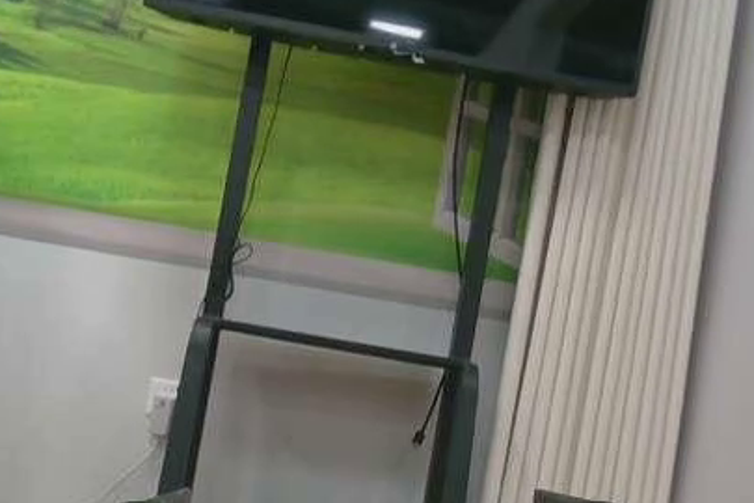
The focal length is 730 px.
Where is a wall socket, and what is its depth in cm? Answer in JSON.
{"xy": [161, 392], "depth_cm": 159.4}
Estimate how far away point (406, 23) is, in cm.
136.6
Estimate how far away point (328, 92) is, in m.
1.61
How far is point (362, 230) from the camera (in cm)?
160.8
